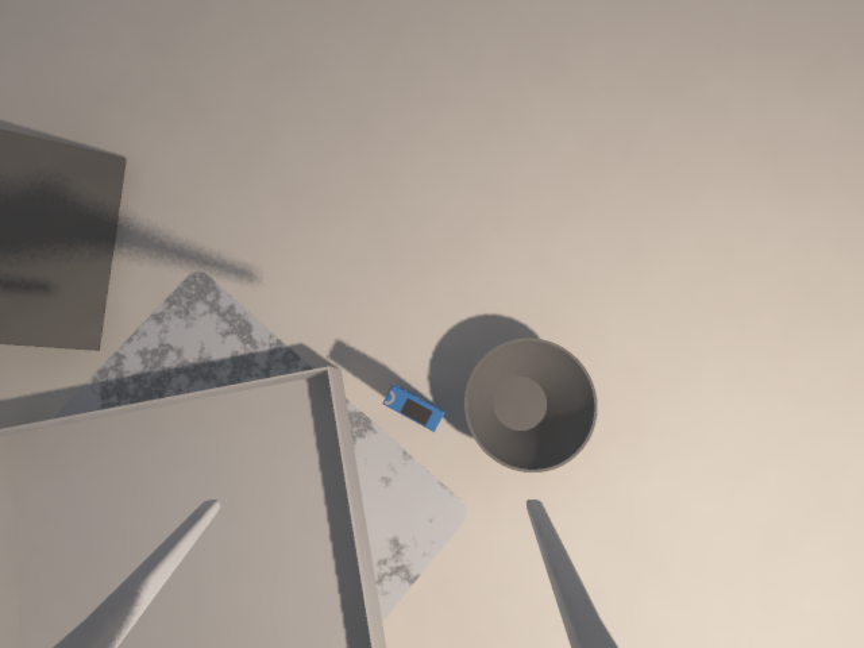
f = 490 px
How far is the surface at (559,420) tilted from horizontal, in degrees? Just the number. 59
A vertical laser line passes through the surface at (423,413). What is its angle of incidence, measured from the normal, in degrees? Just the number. 0
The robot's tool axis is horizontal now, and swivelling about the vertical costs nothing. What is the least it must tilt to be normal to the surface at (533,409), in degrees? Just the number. 90
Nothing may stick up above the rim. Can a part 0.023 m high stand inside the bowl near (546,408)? Yep
